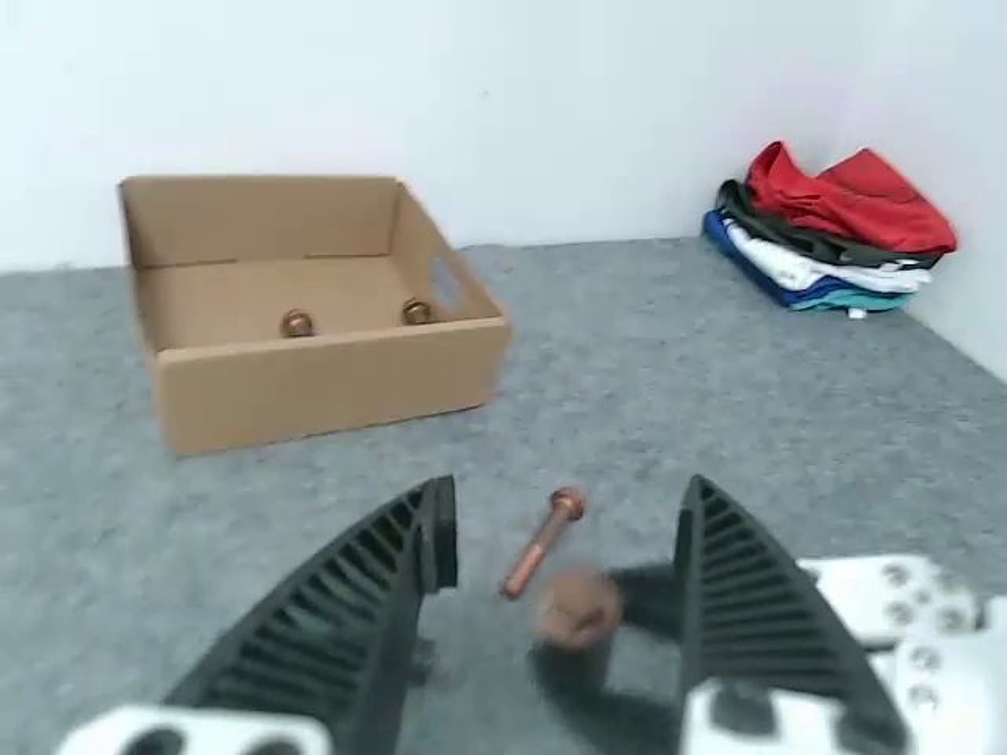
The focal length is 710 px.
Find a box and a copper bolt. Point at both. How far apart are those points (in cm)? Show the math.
Box: at (228, 250), depth ≈ 50.2 cm
Copper bolt: at (568, 499), depth ≈ 38.9 cm
Gap in the image plane ≈ 27.7 cm
Depth gap = 50.2 − 38.9 = 11.3 cm
Distance = √(gap in the image plane² + depth gap²) = √(27.7² + 11.3²) = 29.9 cm
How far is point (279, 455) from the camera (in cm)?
38.3
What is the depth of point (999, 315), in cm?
64.3
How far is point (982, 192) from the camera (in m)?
0.64
